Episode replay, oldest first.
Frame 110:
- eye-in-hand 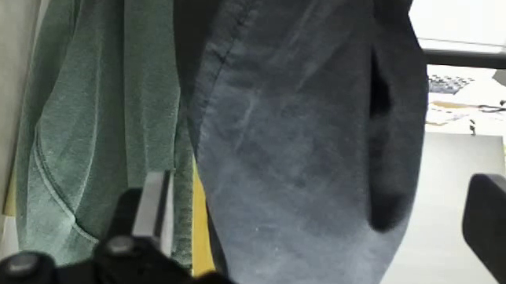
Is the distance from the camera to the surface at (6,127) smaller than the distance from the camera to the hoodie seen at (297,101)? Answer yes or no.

No

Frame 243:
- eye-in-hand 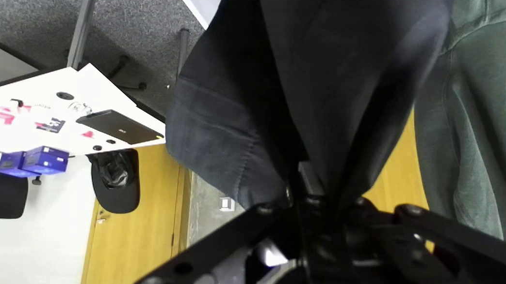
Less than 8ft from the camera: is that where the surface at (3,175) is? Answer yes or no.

No

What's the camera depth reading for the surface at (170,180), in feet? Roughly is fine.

10ft

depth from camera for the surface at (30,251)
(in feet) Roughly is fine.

11ft

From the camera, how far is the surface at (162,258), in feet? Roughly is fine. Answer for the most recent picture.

9ft

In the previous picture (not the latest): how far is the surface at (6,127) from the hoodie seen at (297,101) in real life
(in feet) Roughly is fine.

8ft

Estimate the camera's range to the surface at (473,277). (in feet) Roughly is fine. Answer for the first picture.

9ft

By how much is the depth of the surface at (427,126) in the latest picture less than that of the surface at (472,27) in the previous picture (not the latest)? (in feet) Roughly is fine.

5ft

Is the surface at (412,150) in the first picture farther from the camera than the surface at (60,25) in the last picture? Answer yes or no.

No

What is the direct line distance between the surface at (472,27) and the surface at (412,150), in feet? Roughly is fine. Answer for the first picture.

6ft

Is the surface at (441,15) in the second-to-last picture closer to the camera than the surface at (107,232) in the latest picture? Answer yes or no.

Yes

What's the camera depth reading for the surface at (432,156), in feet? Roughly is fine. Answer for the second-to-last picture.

9ft

